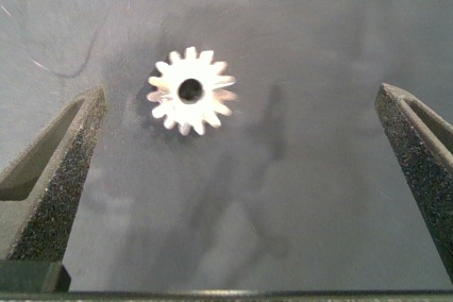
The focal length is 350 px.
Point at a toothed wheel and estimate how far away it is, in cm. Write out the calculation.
Pixel: (190, 95)
Edge pixels: (188, 48), (193, 128)
Size in the image = sqrt((193 - 188)**2 + (128 - 48)**2) = 80 px
Real size ~ 4.5 cm
Depth = focal length * real size / size in the image = 350 * 4.5 / 80 = 19.7 cm
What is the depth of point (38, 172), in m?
0.087
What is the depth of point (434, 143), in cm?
9.3
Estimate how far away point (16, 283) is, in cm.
6.1
